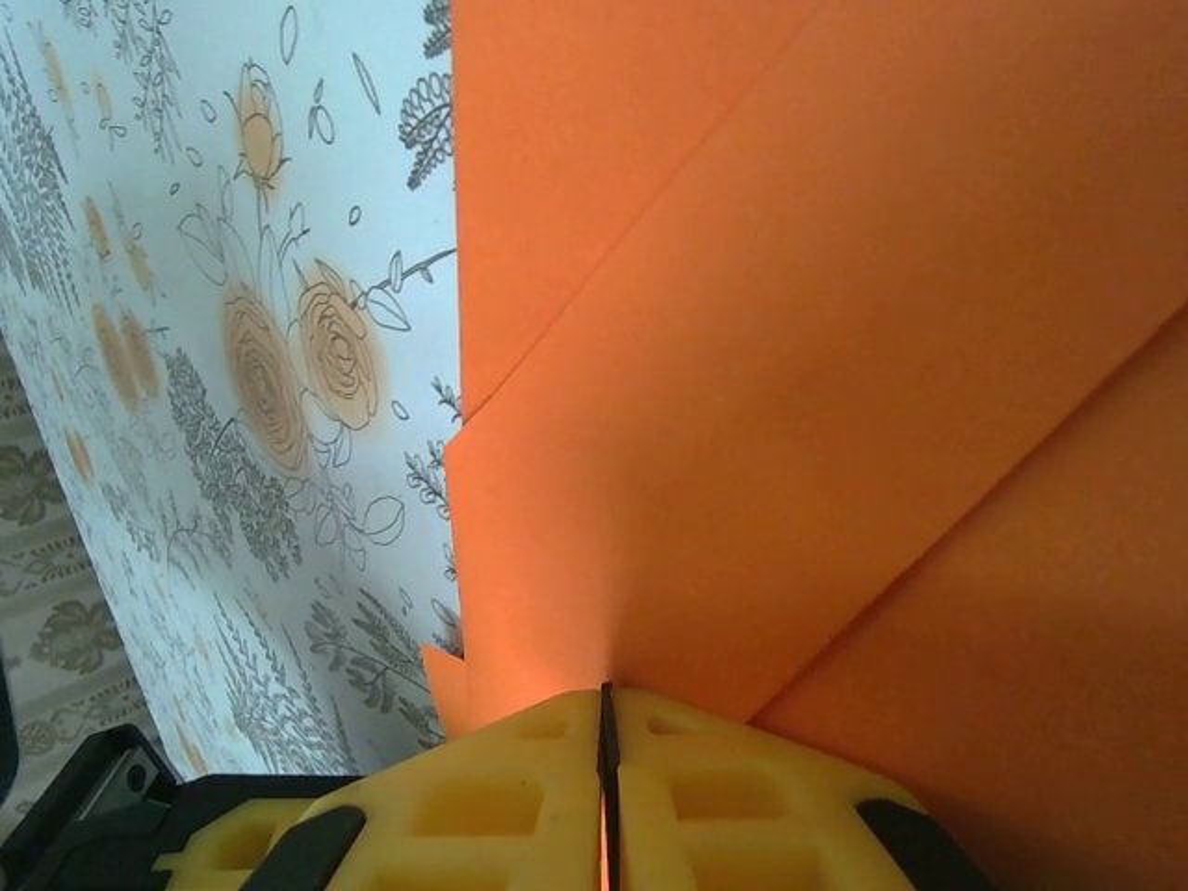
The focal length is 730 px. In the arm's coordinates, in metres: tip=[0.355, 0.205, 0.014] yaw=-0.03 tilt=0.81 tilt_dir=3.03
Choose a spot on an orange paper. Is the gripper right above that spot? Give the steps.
Orange paper: pixel (921, 240)
Where the gripper would land: (625, 708)
Error right in the image ≈ 0.030 m
Error up in the image ≈ 0.062 m
Image right, in the arm's axes = (cos(yaw), sin(yaw)) = (cos(-0.03), sin(-0.03)) = (1.000, -0.030)
Image up, in the arm's axes = (-sin(yaw), cos(yaw)) = (0.030, 1.000)
Move = error right · image right + error up · image up = 0.030 · (1.000, -0.030) + 0.062 · (0.030, 1.000) = (0.032, 0.061) m
New position = tip + move = (0.355, 0.205) + (0.032, 0.061) = (0.387, 0.266) m
Distance to move = √(0.032² + 0.061²) = 0.069 m
Lined up (within 0.02 m)? 0.069 ≥ 0.02, so no
